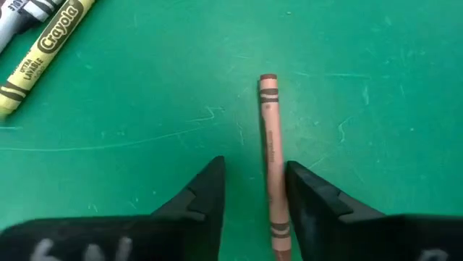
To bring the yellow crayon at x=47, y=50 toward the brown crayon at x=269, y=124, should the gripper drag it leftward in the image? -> no
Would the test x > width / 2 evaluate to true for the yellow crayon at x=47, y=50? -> no
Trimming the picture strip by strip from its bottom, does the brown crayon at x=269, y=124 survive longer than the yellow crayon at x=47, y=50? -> no
